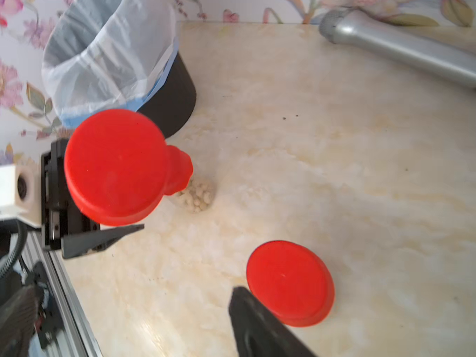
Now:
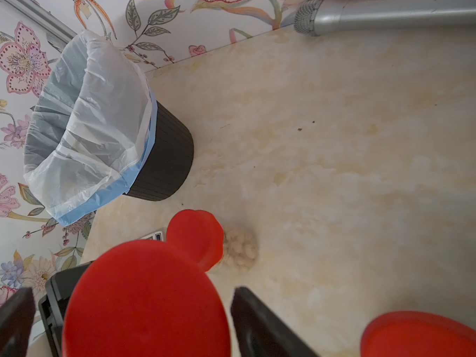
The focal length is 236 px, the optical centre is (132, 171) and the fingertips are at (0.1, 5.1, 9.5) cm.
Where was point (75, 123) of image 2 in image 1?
[104, 36]
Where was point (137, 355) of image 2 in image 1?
[109, 165]
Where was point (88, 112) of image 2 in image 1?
[118, 31]
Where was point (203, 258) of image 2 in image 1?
[171, 183]
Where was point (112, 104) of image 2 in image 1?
[140, 33]
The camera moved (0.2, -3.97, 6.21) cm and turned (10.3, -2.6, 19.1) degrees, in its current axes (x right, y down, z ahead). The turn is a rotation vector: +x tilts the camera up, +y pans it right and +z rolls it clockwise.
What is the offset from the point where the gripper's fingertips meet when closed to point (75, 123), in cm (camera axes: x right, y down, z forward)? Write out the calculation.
Match in image 1: (104, 36)
Lens distortion: small, but non-square pixels can throw off triangulation
Depth ≈ 29.8 cm
Right of the camera ≈ -7.2 cm
Down from the camera ≈ -5.6 cm
From the fingertips = (right, down, depth) − fingertips = (-7.2, -5.6, 29.8) − (0.1, 5.1, 9.5) = (-7.3, -10.7, 20.3) cm
Is that point where the fingertips would close? no
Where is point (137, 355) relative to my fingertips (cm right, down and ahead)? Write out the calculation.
Match in image 1: (109, 165)
Lens distortion: small, but non-square pixels can throw off triangulation
Depth ≈ 8.2 cm
Right of the camera ≈ 0.2 cm
Down from the camera ≈ 6.0 cm
From the fingertips = (right, down, depth) − fingertips = (0.2, 6.0, 8.2) − (0.1, 5.1, 9.5) = (0.1, 0.9, -1.3) cm
Is that point where the fingertips would close? yes
